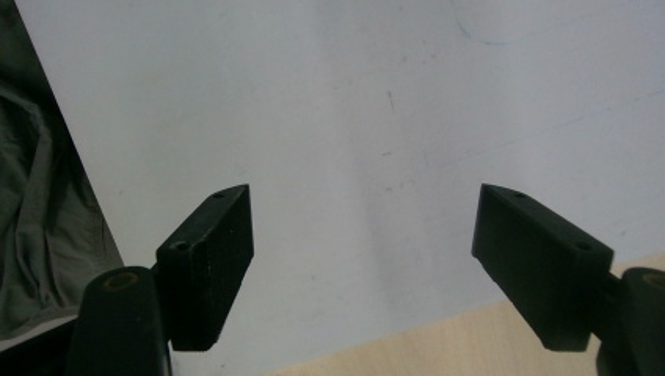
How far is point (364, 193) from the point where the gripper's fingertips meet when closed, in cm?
15.1

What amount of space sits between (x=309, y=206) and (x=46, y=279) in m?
0.33

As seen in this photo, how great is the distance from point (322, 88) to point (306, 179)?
69 mm

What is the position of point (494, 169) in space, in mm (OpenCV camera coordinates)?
(126, -14, 264)

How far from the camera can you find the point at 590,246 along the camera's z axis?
0.07 m

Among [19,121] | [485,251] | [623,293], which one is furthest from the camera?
[19,121]

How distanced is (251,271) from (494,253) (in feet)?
0.69

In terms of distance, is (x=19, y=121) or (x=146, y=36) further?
(x=19, y=121)

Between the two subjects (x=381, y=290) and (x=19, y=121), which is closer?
(x=381, y=290)

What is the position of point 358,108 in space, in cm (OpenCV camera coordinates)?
(2.0, -5.9, 25.4)

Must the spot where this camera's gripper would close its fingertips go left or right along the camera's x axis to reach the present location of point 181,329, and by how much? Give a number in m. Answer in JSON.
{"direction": "left", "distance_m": 0.041}

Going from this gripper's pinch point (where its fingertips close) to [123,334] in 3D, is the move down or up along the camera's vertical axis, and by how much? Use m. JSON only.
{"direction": "down", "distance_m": 0.016}

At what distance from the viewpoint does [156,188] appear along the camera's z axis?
25.8 cm

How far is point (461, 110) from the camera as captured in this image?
0.26 meters

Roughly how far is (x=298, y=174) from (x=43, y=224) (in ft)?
0.98

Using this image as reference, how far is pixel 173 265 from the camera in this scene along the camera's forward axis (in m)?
0.07

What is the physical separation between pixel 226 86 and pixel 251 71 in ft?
0.07

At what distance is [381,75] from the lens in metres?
0.25

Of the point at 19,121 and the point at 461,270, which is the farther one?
the point at 19,121

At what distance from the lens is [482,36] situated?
25.0cm

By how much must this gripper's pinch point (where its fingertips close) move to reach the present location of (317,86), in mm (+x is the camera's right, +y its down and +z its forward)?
(-19, -81, 139)

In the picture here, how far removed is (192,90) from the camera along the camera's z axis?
250mm

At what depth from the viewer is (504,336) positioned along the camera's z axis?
0.988ft

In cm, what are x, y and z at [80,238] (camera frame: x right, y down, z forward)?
(-27.7, 5.7, 37.3)

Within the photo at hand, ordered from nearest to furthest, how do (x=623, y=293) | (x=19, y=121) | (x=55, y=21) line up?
(x=623, y=293) → (x=55, y=21) → (x=19, y=121)

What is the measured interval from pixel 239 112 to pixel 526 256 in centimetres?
21.9

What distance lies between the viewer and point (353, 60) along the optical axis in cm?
24.9
